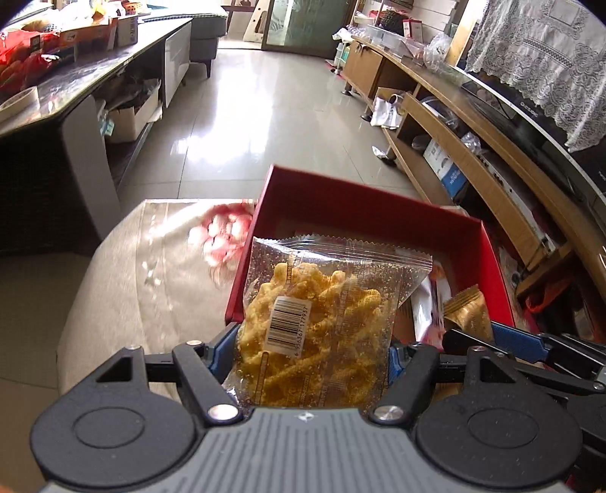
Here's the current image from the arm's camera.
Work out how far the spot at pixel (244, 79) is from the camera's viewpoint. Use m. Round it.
1.35 metres
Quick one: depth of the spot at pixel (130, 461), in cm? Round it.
4 centimetres
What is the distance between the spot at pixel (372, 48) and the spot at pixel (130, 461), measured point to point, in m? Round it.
1.50 metres
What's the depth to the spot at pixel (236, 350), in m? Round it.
0.12 metres
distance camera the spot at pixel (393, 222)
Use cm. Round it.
33 centimetres
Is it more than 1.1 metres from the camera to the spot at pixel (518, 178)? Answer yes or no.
no
